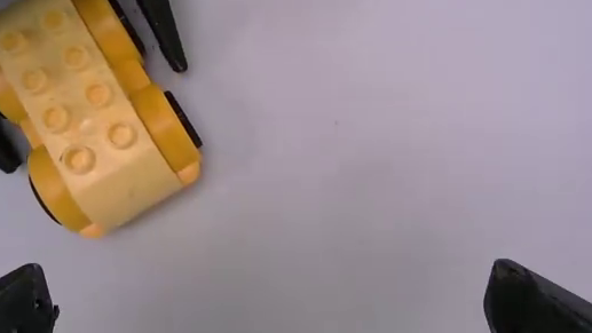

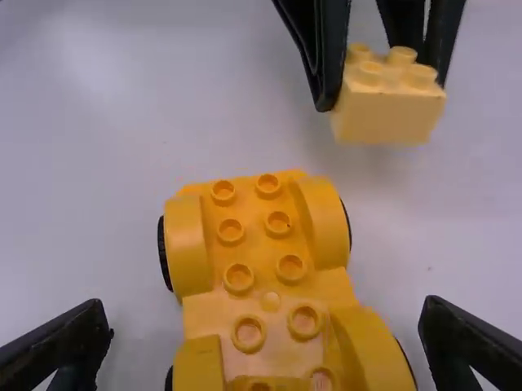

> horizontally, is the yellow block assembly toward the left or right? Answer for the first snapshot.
left
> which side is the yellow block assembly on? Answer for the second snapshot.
right
